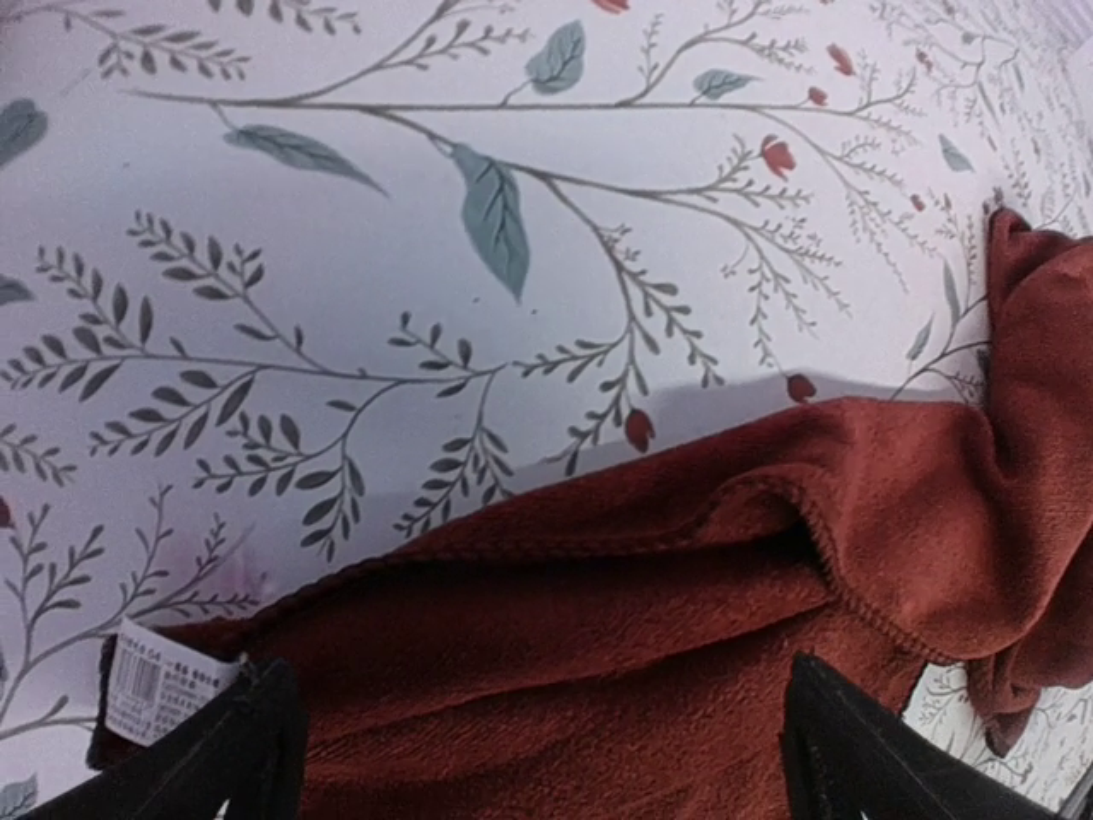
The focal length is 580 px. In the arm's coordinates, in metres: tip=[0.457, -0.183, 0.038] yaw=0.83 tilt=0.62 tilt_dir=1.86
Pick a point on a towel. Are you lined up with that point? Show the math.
Towel: at (571, 653)
Where the gripper would land if it went straight down: (514, 664)
Offset right in the picture ≈ 0.013 m
Offset up in the picture ≈ 0.001 m
Picture right, in the arm's axes = (cos(yaw), sin(yaw)) = (cos(0.83), sin(0.83)) = (0.675, 0.738)
Picture up, in the arm's axes = (-sin(yaw), cos(yaw)) = (-0.738, 0.675)
Move = offset right · picture right + offset up · picture up = 0.013 · (0.675, 0.738) + 0.001 · (-0.738, 0.675) = (0.008, 0.010) m
New position = tip + move = (0.457, -0.183) + (0.008, 0.010) = (0.465, -0.173) m
Distance to move = √(0.008² + 0.010²) = 0.013 m
Lined up (within 0.02 m)? 0.013 < 0.02, so yes
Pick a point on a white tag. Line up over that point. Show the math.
White tag: at (161, 682)
Where the gripper would land if it went straight down: (514, 664)
Offset right in the picture ≈ -0.070 m
Offset up in the picture ≈ -0.002 m
Picture right, in the arm's axes = (cos(yaw), sin(yaw)) = (cos(0.83), sin(0.83)) = (0.675, 0.738)
Picture up, in the arm's axes = (-sin(yaw), cos(yaw)) = (-0.738, 0.675)
Move = offset right · picture right + offset up · picture up = -0.070 · (0.675, 0.738) + (-0.002) · (-0.738, 0.675) = (-0.046, -0.053) m
New position = tip + move = (0.457, -0.183) + (-0.046, -0.053) = (0.411, -0.236) m
Distance to move = √((-0.046)² + (-0.053)²) = 0.070 m
Lined up to begin with (within 0.02 m)? 0.070 ≥ 0.02, so no
